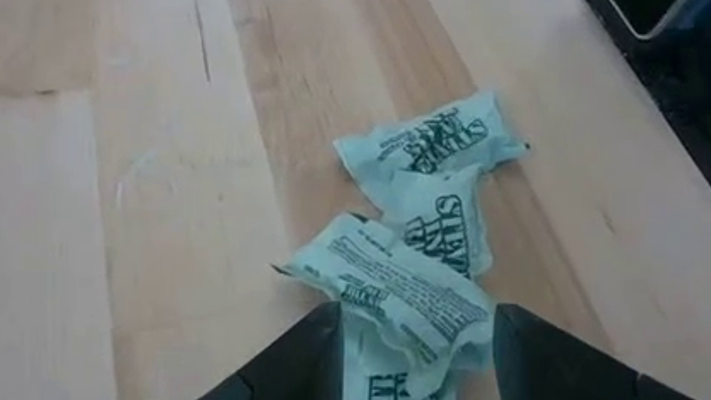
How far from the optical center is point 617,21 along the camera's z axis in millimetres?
207

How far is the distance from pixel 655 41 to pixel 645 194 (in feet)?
0.190

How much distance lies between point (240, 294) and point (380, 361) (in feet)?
0.133

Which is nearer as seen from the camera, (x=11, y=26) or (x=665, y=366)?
(x=665, y=366)

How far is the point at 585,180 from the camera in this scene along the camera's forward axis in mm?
176

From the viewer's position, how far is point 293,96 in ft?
0.583

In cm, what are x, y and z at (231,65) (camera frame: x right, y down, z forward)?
(-4.0, -4.3, 18.1)

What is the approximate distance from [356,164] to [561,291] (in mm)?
68

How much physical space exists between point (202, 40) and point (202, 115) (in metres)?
0.032

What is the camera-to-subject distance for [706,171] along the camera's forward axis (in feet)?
0.607

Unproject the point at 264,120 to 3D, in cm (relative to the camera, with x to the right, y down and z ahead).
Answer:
(-2.8, -2.4, 17.1)

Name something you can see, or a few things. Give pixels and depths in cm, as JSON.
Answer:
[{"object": "green sachet", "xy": [393, 298], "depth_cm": 12.4}]

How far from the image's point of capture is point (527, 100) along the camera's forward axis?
0.627 ft

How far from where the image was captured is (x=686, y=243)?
0.168 m

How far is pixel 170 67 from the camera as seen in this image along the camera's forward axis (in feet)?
0.582

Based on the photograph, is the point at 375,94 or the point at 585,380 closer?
the point at 585,380

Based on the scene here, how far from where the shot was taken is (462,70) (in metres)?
0.194

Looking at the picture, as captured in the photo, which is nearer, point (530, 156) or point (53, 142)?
point (53, 142)
